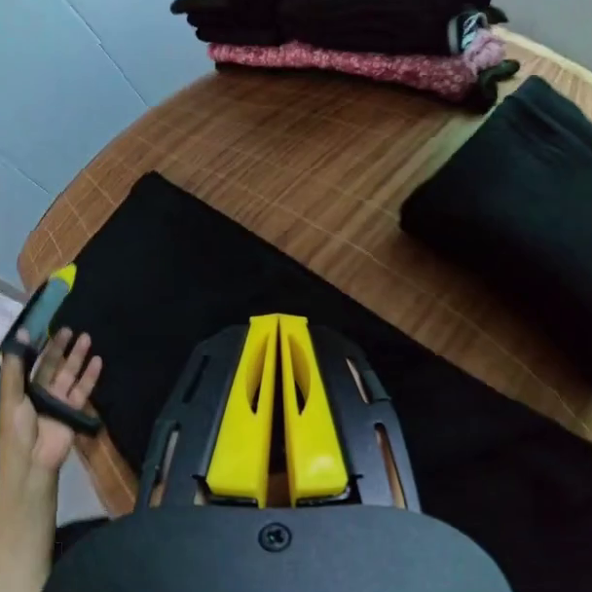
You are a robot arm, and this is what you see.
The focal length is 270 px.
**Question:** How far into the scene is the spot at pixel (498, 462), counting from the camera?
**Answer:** 13.0 cm

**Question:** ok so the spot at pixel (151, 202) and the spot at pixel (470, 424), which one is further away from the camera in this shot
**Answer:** The spot at pixel (151, 202)

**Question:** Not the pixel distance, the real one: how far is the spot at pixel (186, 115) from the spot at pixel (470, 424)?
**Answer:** 62.6 cm

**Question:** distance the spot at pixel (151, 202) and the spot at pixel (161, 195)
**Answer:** 1.7 cm

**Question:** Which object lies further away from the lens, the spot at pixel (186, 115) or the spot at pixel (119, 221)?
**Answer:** The spot at pixel (186, 115)

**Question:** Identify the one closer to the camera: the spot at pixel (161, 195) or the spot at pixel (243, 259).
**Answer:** The spot at pixel (243, 259)

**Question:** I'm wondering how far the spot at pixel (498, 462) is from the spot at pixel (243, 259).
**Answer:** 26.6 cm

